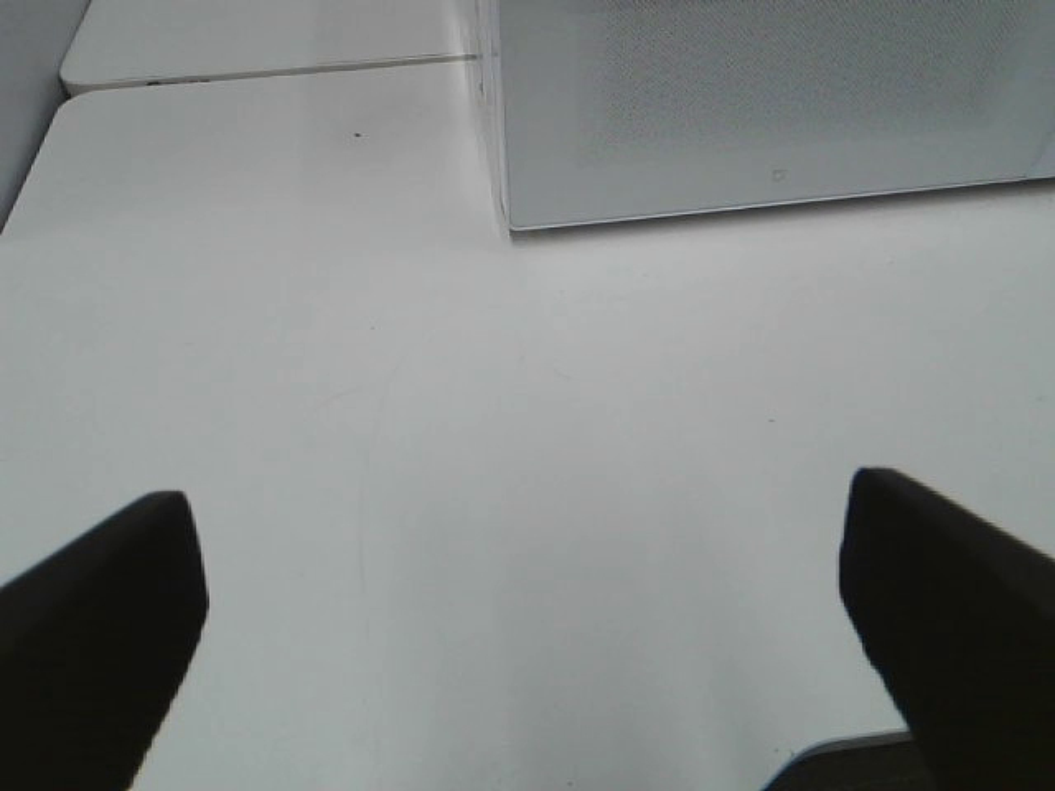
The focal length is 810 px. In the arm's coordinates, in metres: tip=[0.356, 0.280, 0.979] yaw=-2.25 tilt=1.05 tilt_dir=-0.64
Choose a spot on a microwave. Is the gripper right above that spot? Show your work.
Microwave: pixel (632, 107)
Going straight down, the gripper lands: below the picture
Error right in the picture ≈ 0.056 m
Error up in the picture ≈ 0.356 m
Picture right, in the arm's axes = (cos(yaw), sin(yaw)) = (cos(-2.25), sin(-2.25)) = (-0.628, -0.778)
Picture up, in the arm's axes = (-sin(yaw), cos(yaw)) = (0.778, -0.628)
Move = error right × picture right + error up × picture up = 0.056 × (-0.628, -0.778) + 0.356 × (0.778, -0.628) = (0.242, -0.267) m
New position = tip + move = (0.356, 0.280) + (0.242, -0.267) = (0.598, 0.013) m
Distance to move = √(0.242² + (-0.267)²) = 0.360 m
Lined up (within 0.02 m)? 0.360 ≥ 0.02, so no
